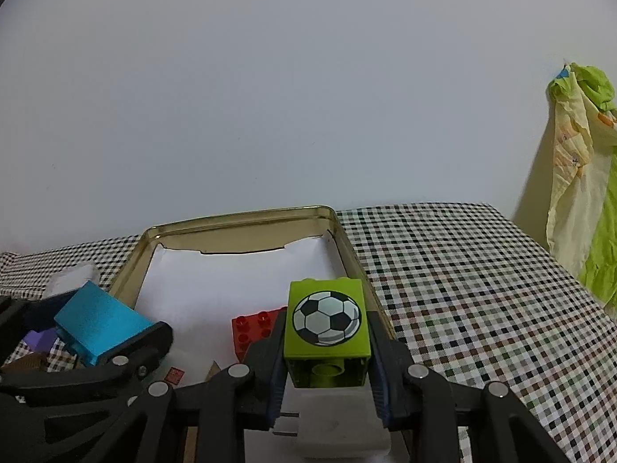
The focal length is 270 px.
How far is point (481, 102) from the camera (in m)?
0.293
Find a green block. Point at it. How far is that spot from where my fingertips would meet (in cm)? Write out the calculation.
Where the fingertips would meet: pixel (325, 323), depth: about 12.9 cm
Green block: pixel (326, 340), depth: about 9.3 cm
Ahead = object depth - fingertip depth = 9.3 - 12.9 = -3.6 cm
Right of the fingertips: about 0.0 cm
Down from the fingertips: about -0.4 cm
Total distance = sqrt(ahead^2 + right^2 + down^2) = sqrt((-3.6)^2 + 0.0^2 + (-0.4)^2) = 3.6 cm
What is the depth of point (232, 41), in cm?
22.6
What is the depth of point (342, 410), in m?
0.125
